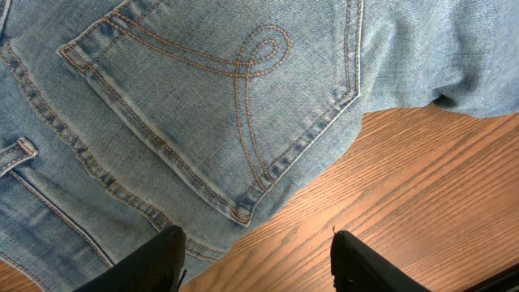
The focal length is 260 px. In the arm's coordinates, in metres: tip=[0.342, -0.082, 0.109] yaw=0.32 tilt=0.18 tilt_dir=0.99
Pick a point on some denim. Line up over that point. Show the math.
Denim: at (184, 105)
Spot straight below the gripper: (239, 141)
Gap right in the picture ~ -0.038 m
Gap up in the picture ~ 0.028 m
Picture right, in the arm's axes = (cos(yaw), sin(yaw)) = (cos(0.32), sin(0.32)) = (0.949, 0.315)
Picture up, in the arm's axes = (-sin(yaw), cos(yaw)) = (-0.315, 0.949)
Move = gap right * picture right + gap up * picture up = -0.038 * (0.949, 0.315) + 0.028 * (-0.315, 0.949) = (-0.045, 0.015) m
Goal = tip + move = (0.342, -0.082) + (-0.045, 0.015) = (0.297, -0.067) m
Length of the move = sqrt((-0.045)**2 + 0.015**2) = 0.047 m
Lined up to begin with (within 0.02 m)? 0.047 >= 0.02, so no
